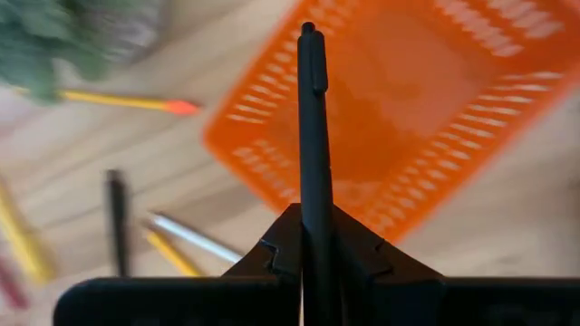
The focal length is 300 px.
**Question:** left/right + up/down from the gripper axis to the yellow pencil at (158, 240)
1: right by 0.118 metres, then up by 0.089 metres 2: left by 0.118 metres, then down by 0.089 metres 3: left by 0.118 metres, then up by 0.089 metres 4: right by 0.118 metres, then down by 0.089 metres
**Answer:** 2: left by 0.118 metres, then down by 0.089 metres

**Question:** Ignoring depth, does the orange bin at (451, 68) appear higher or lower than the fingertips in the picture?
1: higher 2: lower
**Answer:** 1: higher

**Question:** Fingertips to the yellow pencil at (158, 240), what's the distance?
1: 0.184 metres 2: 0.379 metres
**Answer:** 1: 0.184 metres

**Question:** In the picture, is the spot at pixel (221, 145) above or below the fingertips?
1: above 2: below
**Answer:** 1: above

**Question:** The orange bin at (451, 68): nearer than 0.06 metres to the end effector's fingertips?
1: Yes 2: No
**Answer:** 2: No

